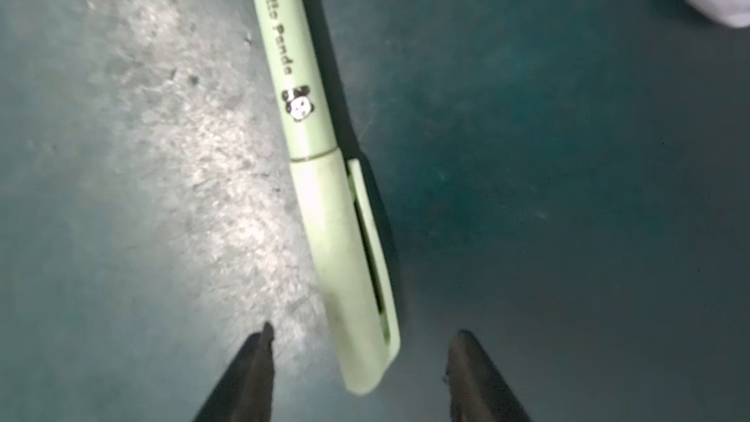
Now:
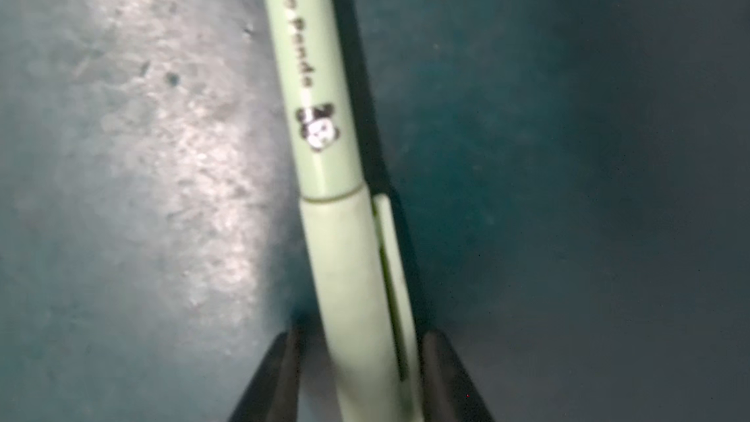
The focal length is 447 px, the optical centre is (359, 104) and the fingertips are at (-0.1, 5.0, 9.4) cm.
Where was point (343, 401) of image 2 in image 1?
[330, 321]
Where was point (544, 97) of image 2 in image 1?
[474, 75]
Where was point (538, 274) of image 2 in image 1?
[485, 219]
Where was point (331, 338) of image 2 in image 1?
[318, 268]
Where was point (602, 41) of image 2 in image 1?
[514, 28]
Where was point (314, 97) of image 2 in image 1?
[294, 82]
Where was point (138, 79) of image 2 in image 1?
[169, 82]
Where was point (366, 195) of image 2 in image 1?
[339, 156]
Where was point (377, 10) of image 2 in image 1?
[341, 18]
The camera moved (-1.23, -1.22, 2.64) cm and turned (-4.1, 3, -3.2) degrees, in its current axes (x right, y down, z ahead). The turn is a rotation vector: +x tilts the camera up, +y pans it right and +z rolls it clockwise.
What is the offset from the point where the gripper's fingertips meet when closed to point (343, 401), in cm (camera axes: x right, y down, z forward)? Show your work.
Same point in image 1: (330, 321)
Lens distortion: small
With the camera's turn undone = (330, 321) rotated by (4.1, -3, 3.2) degrees = (297, 281)
Shift in y = 281 − 401 = -120 px
Pixels from centre = 281 − 104 = 177 px
Depth = (focal length × move down − pixels from centre × move ahead) ÷ shift = (447 × (-1.22) − 177 × 2.64) ÷ (-120) = (-545.34 − 467.28) ÷ (-120) = -1012.62 ÷ (-120) = 8.4 cm
Right of the camera ≈ -0.3 cm
Down from the camera ≈ 5.3 cm
From the fingertips = (right, down, depth) − fingertips = (-0.3, 5.3, 8.4) − (-0.1, 5.0, 9.4) = (-0.2, 0.3, -1.0) cm
Would the fingertips close on that exact spot? yes
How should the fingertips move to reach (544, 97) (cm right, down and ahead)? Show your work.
Same point in image 1: (474, 75)
Lens distortion: small
With the camera's turn undone = (474, 75) rotated by (4.1, -3, 3.2) degrees = (452, 49)
Shift in x = 452 − 544 = -92 px
Pixels from centre = 452 − 359 = 93 px
Depth = (focal length × move right − pixels from centre × move ahead) ÷ shift = (447 × (-1.23) − 93 × 2.64) ÷ (-92) = (-549.81 − 245.52) ÷ (-92) = -795.33 ÷ (-92) = 8.6 cm
Right of the camera = (x − centre x) × depth ÷ focal length = (544 − 359) × 8.6 ÷ 447 = 3.6 cm
Down from the camera = (y − centre y) × depth ÷ focal length = (97 − 104) × 8.6 ÷ 447 = -0.1 cm
From the fingertips = (right, down, depth) − fingertips = (3.6, -0.1, 8.6) − (-0.1, 5.0, 9.4) = (3.7, -5.1, -0.8) cm
Would the fingertips close on that exact spot? no
